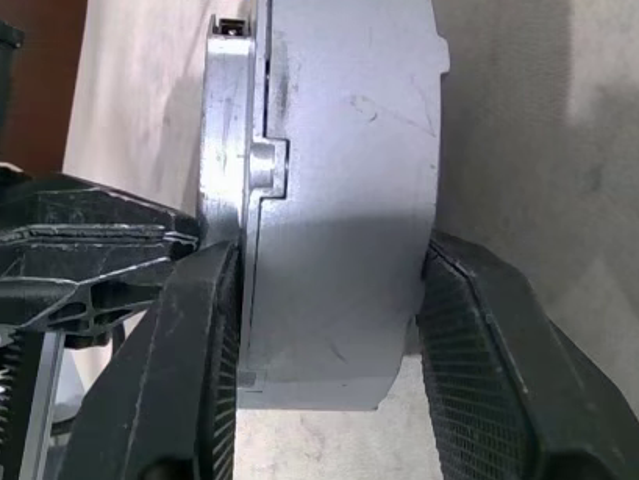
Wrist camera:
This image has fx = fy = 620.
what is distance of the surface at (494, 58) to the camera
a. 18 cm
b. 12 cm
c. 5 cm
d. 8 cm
b
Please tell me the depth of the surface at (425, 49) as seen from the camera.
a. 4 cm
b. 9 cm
b
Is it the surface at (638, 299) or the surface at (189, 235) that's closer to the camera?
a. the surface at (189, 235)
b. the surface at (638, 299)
b
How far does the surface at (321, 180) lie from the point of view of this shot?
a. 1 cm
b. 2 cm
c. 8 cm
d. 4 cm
c
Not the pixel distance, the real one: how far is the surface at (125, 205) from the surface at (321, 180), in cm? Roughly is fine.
5 cm
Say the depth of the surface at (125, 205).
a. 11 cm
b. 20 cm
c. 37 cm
a
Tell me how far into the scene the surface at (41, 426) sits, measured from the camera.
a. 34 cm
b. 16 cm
b
